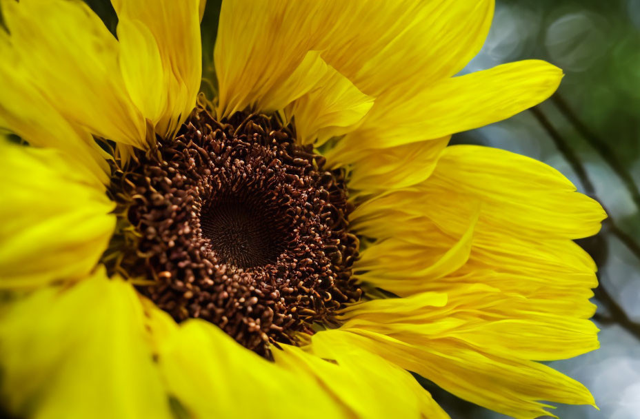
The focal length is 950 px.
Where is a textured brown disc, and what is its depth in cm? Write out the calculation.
Location: (238, 230)
Endpoints: (130, 164), (354, 300)
Apparent span = √((354 - 130)² + (300 - 164)²) = 262 px
Physical span ≈ 7.5 cm
Distance = focal length × physical span / apparent span = 950 × 7.5 / 262 = 27.2 cm
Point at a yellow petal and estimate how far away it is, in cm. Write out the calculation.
Location: (479, 322)
Endpoints: (347, 309), (595, 336)
Apparent span = √((595 - 347)² + (336 - 309)²) = 249 px
Physical span ≈ 6.7 cm
Distance = focal length × physical span / apparent span = 950 × 6.7 / 249 = 25.6 cm
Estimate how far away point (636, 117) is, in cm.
32.9
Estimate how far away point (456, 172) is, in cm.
27.3
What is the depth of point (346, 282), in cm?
28.6
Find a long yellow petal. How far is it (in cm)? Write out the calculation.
Location: (455, 105)
Endpoints: (337, 145), (561, 74)
Apparent span = √((561 - 337)² + (145 - 74)²) = 235 px
Physical span ≈ 6.6 cm
Distance = focal length × physical span / apparent span = 950 × 6.6 / 235 = 26.7 cm
